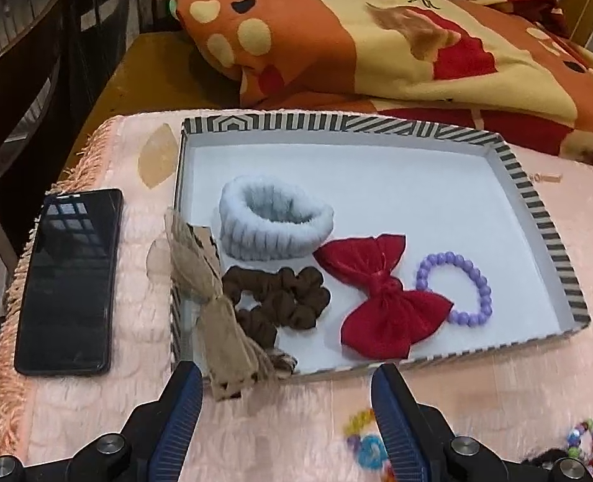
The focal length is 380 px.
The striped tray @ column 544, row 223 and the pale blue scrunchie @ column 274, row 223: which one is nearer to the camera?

The pale blue scrunchie.

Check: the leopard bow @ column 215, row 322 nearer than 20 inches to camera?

Yes.

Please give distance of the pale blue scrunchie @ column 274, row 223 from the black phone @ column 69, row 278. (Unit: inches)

Approx. 6.2 inches.

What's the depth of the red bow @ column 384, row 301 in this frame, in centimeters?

Approx. 25.4 centimeters.

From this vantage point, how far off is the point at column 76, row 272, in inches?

Approx. 9.9 inches.

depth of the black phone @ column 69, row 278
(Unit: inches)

Approx. 9.7 inches.

